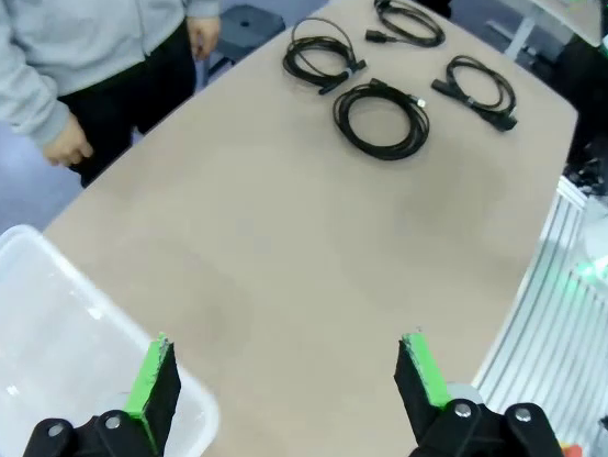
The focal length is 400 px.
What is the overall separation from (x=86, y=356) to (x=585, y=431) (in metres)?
0.890

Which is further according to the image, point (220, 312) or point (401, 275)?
point (401, 275)

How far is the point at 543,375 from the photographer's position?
0.627m

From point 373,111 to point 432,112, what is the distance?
0.374 feet

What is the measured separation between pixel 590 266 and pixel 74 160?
108.5 centimetres

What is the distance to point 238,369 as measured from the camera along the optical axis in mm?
450

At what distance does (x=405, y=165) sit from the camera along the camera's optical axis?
606 millimetres

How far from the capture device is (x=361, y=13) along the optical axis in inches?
30.73

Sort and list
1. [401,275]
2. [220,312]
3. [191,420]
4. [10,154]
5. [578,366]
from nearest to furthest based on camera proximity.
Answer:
[191,420]
[220,312]
[401,275]
[578,366]
[10,154]

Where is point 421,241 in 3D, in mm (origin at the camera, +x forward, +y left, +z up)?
(550, -168, -17)

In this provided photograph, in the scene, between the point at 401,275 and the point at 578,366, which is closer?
the point at 401,275

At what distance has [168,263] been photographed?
19.57 inches

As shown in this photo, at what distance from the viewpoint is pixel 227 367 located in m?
0.449

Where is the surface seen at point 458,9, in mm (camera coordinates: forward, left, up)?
(2282, -1053, 1484)

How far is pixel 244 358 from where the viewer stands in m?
0.456

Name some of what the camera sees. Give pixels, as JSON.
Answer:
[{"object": "cables", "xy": [382, 121]}]

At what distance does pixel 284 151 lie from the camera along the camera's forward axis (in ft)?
1.938

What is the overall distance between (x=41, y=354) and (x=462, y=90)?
826 millimetres
